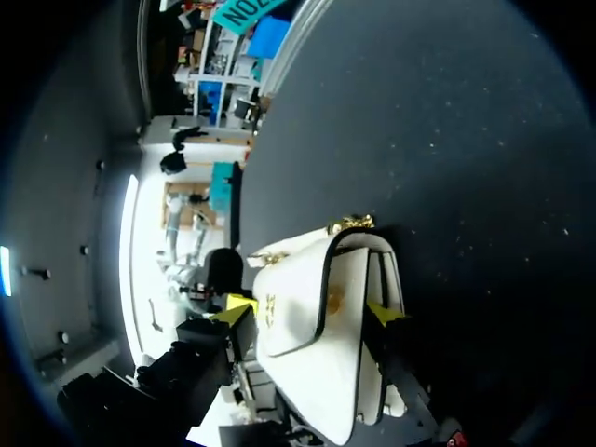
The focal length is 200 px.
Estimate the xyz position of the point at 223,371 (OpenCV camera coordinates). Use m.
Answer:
(-0.037, 0.062, 0.066)

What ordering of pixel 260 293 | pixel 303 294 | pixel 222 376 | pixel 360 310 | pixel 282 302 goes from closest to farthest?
pixel 222 376, pixel 360 310, pixel 303 294, pixel 282 302, pixel 260 293

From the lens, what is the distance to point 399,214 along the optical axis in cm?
10.8

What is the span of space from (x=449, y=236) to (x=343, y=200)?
3.74 inches

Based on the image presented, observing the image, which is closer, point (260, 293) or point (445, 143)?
point (445, 143)

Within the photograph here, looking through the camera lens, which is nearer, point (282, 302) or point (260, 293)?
point (282, 302)

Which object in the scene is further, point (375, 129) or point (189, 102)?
point (189, 102)

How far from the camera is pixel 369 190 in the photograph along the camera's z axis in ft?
0.433

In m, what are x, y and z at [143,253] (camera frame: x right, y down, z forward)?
(-2.662, 0.363, 2.372)

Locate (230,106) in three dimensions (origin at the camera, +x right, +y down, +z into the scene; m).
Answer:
(-1.304, -2.100, 2.657)

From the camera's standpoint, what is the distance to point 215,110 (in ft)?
8.494

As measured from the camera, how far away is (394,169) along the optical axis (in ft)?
0.362

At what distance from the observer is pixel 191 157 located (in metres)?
3.026

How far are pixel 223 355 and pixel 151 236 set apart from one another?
3502 millimetres

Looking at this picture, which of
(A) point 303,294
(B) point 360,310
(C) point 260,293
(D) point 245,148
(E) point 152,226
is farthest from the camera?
(D) point 245,148

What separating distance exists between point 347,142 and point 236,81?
9.531 feet

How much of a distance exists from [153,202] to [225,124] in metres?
1.902

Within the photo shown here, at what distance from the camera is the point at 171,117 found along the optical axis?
8.997 ft

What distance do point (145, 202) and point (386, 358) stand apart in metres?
3.798

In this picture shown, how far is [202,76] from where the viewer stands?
1776 millimetres

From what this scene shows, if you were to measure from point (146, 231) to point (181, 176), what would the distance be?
1133mm

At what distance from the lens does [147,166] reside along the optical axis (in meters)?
2.628

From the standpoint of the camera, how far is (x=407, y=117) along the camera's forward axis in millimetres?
96
